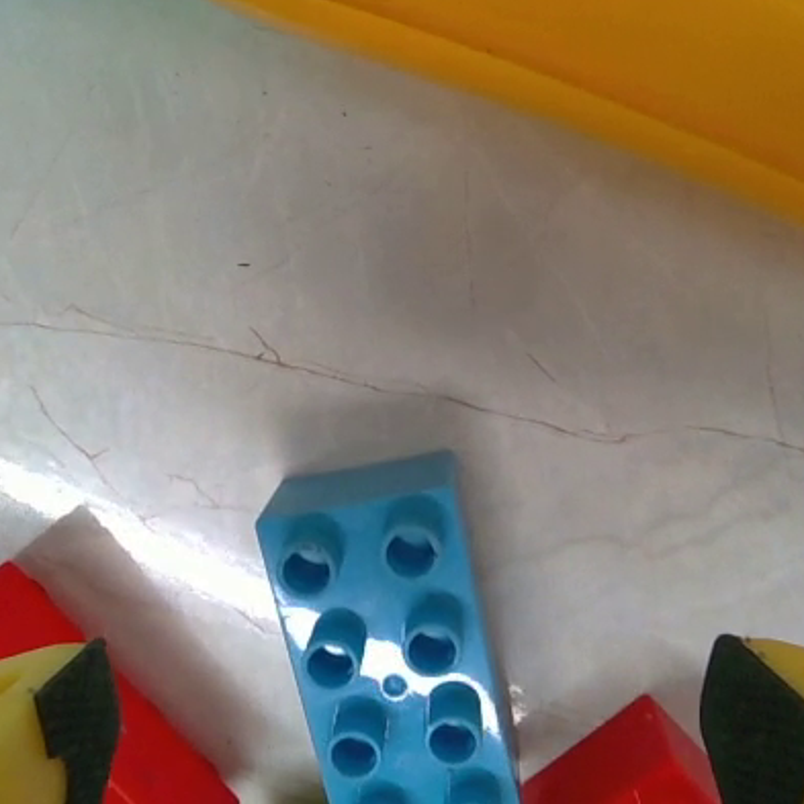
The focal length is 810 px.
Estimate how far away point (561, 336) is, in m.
0.135
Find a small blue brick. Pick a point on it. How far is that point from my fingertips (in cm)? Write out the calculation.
Where the fingertips would meet: pixel (408, 684), depth ≈ 9.3 cm
Small blue brick: pixel (367, 543), depth ≈ 12.4 cm
Forward = object depth - fingertip depth = 12.4 - 9.3 = 3.1 cm
Right of the fingertips ≈ -0.6 cm
Down from the fingertips ≈ -1.0 cm
Straight-line distance = √(forward² + right² + down²) = √(3.1² + (-0.6)² + (-1.0)²) = 3.3 cm
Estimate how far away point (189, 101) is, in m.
0.131
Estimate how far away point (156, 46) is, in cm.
13.0
